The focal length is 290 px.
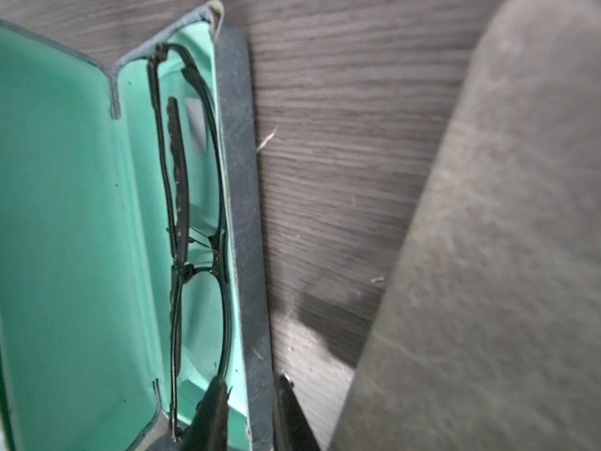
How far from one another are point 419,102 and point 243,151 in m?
0.054

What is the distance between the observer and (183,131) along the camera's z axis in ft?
0.353

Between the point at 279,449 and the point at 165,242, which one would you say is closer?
the point at 279,449

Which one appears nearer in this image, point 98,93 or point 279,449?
point 279,449

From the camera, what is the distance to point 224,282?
0.113m

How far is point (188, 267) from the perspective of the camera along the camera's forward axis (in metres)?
0.115

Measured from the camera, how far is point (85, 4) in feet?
0.476

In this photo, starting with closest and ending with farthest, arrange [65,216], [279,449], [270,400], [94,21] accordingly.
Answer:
[279,449] < [65,216] < [270,400] < [94,21]

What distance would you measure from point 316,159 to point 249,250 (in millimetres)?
39

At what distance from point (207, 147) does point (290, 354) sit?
84 mm

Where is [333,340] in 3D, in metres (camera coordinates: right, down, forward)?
(0.011, 0.039, 0.107)

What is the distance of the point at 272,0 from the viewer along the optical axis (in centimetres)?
9.3

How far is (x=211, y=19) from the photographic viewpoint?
89 mm

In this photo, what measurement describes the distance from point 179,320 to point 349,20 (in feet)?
0.393

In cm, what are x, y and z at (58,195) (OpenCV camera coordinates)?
(-9.0, -1.0, 9.4)

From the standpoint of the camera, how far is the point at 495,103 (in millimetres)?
70

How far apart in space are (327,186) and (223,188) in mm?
37

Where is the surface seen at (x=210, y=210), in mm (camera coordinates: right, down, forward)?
(-37, -6, 111)

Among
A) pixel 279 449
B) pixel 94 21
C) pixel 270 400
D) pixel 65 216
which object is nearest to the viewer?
pixel 279 449

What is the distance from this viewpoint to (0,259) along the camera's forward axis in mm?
77

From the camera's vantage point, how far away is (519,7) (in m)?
0.066

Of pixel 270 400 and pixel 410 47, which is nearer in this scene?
pixel 410 47

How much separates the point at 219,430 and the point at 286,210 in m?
0.067
